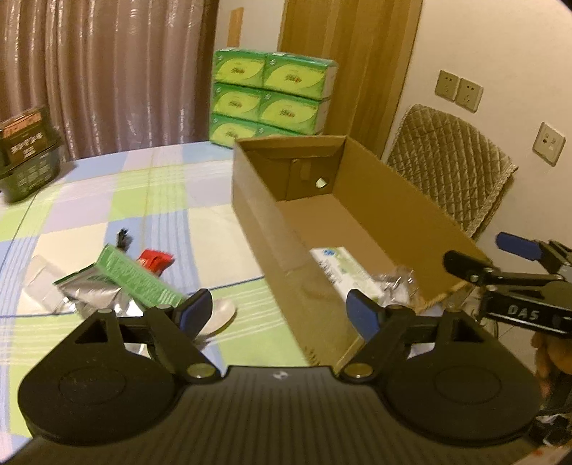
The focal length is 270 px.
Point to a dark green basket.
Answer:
(26,157)

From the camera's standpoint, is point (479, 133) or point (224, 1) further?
point (224, 1)

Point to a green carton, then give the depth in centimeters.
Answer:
(138, 276), 24.6 centimeters

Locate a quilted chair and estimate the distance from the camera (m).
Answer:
(451, 168), 0.668 m

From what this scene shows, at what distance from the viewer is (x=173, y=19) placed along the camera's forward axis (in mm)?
927

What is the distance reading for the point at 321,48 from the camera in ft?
1.990

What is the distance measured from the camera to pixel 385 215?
413mm

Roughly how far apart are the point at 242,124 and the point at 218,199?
0.221m

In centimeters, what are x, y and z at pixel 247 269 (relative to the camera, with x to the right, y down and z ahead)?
(-5.3, 5.0, 36.5)

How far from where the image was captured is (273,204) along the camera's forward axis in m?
0.270

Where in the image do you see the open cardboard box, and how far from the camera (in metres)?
(270,251), 0.308 metres

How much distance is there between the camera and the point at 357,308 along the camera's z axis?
5.01 inches

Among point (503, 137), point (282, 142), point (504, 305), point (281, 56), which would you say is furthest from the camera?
point (503, 137)

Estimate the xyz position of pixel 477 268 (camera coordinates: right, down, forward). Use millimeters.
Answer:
(136, 26, 154)

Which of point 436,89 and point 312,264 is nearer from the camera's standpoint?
point 312,264

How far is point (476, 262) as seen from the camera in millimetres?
157

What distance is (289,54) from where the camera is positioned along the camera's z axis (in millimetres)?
479

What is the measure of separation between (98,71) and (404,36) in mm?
1381

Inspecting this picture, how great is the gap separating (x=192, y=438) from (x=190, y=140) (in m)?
1.598

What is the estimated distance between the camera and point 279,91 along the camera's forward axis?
1.674 feet

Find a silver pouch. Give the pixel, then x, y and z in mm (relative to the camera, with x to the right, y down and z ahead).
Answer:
(91, 294), at (-215, 69, 235)

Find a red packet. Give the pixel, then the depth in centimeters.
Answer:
(155, 259), 32.7 centimeters

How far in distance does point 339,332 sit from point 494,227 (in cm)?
72.4
